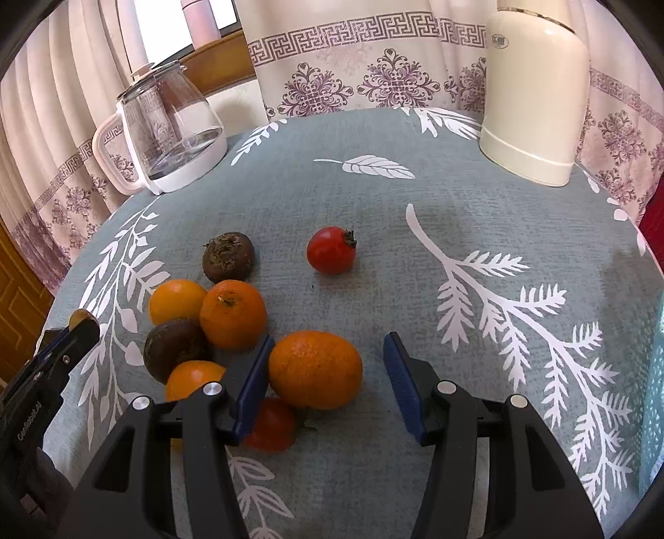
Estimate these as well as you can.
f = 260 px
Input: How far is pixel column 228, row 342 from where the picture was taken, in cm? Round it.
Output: That's 12cm.
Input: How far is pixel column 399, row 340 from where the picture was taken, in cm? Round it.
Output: That's 10cm.
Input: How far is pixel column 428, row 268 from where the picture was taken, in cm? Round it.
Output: That's 15cm.
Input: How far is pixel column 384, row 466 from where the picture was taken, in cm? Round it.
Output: That's 9cm.
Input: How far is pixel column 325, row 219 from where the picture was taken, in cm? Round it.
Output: That's 19cm.
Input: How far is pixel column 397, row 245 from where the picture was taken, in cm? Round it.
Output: That's 16cm.
